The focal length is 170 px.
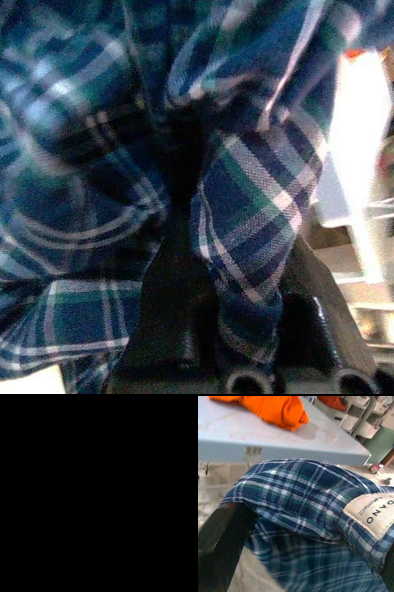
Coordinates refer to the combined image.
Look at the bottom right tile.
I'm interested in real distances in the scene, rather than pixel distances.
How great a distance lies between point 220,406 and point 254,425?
9.5 cm

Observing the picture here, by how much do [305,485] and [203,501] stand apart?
1.095 meters

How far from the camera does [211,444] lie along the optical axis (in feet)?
0.903

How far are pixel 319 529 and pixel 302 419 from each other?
37.8 cm

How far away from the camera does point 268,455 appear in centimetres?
34.2

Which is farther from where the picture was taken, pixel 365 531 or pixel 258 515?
pixel 258 515

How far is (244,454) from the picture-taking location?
31.3cm

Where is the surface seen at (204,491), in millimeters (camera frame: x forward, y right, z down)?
(1074, -598, -15)

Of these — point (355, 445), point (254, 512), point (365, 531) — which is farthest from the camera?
point (355, 445)

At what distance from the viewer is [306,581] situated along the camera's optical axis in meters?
0.104

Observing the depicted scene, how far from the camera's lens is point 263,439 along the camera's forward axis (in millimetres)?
342

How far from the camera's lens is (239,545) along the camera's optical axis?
0.246 ft

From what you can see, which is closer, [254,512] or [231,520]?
[231,520]

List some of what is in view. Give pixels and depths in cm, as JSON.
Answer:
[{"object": "white label", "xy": [374, 512], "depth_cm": 6.4}]

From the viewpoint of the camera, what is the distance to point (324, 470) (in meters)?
0.093

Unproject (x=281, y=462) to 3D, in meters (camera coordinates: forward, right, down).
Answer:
(0.100, -0.009, -0.019)

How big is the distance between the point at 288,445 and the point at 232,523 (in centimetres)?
31.6

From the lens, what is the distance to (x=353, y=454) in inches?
19.18
